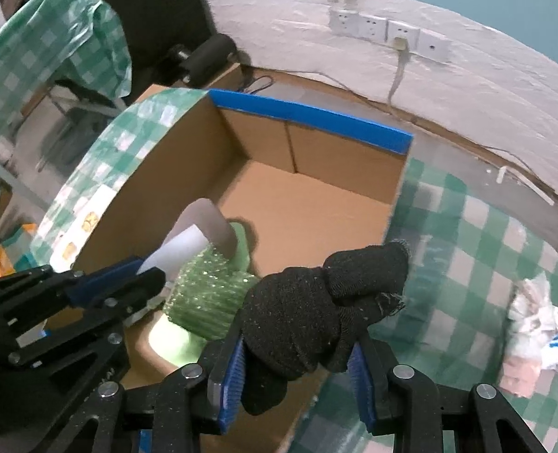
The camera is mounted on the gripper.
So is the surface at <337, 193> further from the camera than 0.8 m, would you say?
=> nope
